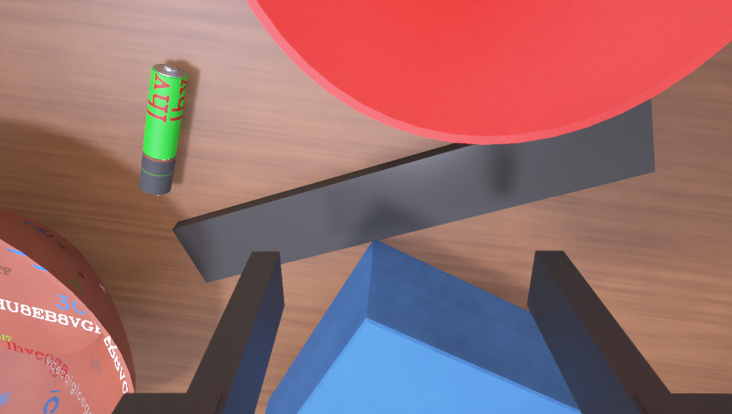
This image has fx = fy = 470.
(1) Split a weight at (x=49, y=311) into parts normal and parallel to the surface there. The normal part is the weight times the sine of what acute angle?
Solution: 90°
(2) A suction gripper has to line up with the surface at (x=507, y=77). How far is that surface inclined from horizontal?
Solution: 47°
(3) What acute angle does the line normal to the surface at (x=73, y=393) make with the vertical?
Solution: 49°
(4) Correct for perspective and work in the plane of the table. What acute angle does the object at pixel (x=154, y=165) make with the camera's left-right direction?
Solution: 71°
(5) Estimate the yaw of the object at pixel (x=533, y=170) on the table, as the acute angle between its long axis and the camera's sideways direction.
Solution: 19°
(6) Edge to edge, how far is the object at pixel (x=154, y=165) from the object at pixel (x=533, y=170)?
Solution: 14 mm
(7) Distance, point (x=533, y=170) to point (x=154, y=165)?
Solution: 125 mm
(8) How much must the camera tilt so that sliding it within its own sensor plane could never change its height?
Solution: 31°
